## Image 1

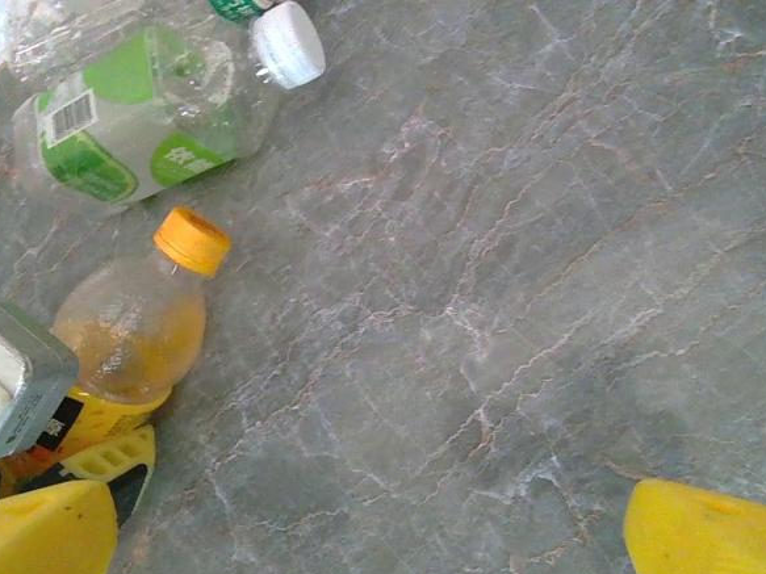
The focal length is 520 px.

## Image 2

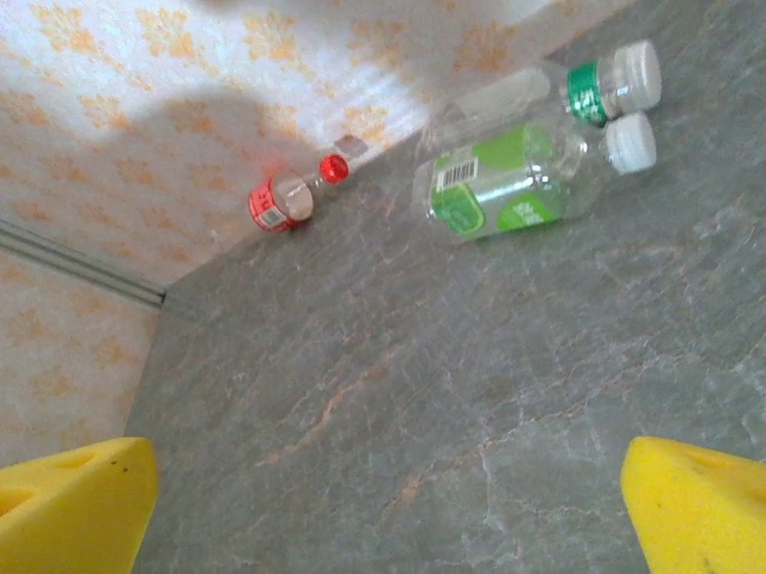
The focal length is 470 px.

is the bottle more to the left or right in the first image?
Left

